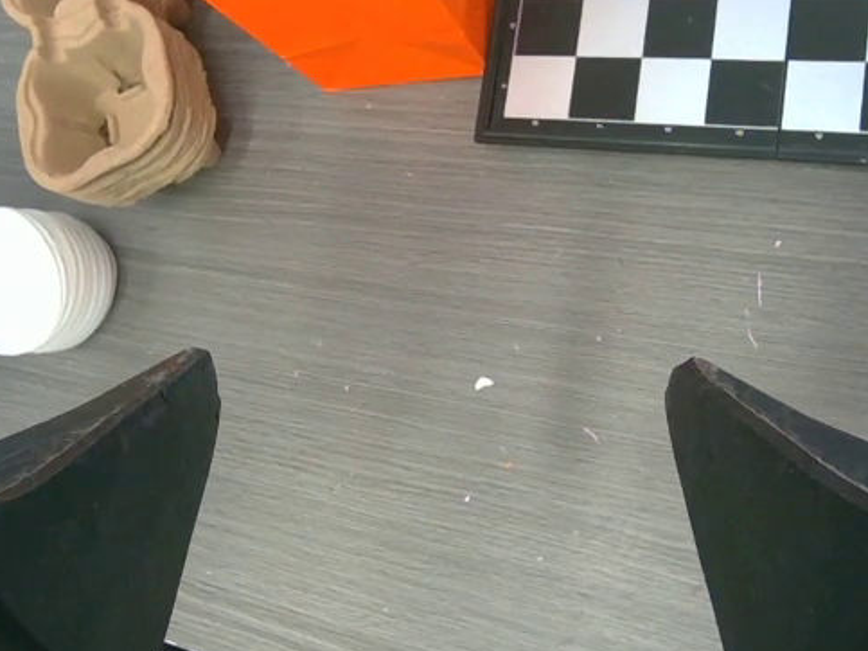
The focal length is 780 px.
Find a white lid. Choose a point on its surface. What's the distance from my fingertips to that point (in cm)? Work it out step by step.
Where the fingertips would meet: at (440, 376), depth ≈ 14.9 cm
White lid: at (2, 276), depth ≈ 47.3 cm
Ahead = object depth - fingertip depth = 47.3 - 14.9 = 32.4 cm
Right of the fingertips ≈ -27.4 cm
Down from the fingertips ≈ -2.1 cm
Straight-line distance = √(ahead² + right² + down²) = √(32.4² + (-27.4)² + (-2.1)²) = 42.5 cm
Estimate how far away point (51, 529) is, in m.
0.089
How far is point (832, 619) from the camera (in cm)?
8.7
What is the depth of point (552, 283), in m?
0.430
